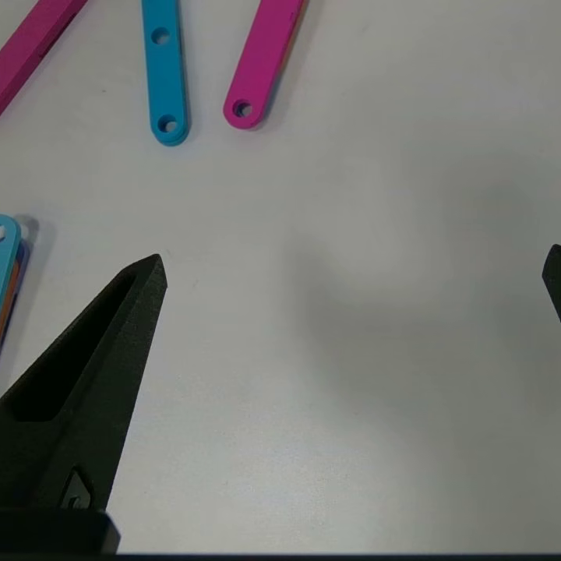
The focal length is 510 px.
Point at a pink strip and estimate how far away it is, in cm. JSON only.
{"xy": [16, 61], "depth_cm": 26.7}
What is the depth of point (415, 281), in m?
0.231
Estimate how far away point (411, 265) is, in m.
0.233
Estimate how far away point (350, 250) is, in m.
0.237
